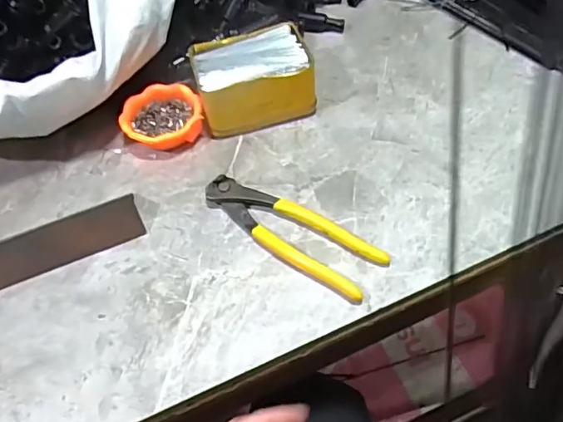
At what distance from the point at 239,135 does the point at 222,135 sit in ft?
0.054

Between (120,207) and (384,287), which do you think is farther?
(120,207)

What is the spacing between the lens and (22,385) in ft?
1.284

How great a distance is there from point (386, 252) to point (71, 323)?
254 mm

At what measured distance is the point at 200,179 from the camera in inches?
19.60

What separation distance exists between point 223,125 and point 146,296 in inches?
7.24

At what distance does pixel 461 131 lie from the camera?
51.5cm

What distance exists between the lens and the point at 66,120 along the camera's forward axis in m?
0.503

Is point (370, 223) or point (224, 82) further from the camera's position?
point (224, 82)

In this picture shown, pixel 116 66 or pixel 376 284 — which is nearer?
pixel 376 284

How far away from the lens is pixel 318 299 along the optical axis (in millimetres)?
415

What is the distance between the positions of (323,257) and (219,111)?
17.7 centimetres

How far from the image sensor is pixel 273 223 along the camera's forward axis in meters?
0.459

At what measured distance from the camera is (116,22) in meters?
0.485

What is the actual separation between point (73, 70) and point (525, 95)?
1.412ft

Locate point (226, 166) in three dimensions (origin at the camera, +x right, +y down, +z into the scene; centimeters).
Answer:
(-5.2, -4.2, 50.5)

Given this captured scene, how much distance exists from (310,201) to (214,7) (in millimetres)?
281

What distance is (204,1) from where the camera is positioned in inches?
24.39

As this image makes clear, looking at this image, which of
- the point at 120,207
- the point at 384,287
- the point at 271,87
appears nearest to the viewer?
the point at 384,287

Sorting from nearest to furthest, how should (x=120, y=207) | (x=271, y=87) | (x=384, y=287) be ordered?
(x=384, y=287) < (x=120, y=207) < (x=271, y=87)

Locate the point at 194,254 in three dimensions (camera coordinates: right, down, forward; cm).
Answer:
(-7.3, 3.6, 44.8)

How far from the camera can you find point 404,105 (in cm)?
54.3

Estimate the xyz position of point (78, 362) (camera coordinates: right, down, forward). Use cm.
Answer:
(-15.0, 11.2, 39.9)
